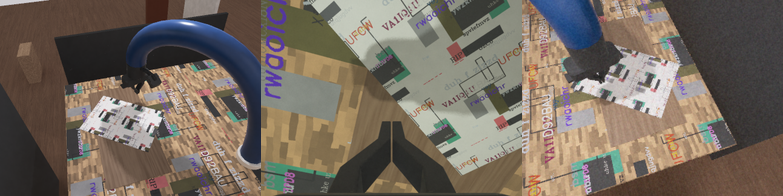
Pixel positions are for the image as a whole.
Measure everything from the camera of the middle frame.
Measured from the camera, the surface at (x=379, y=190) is 33.6 cm away.
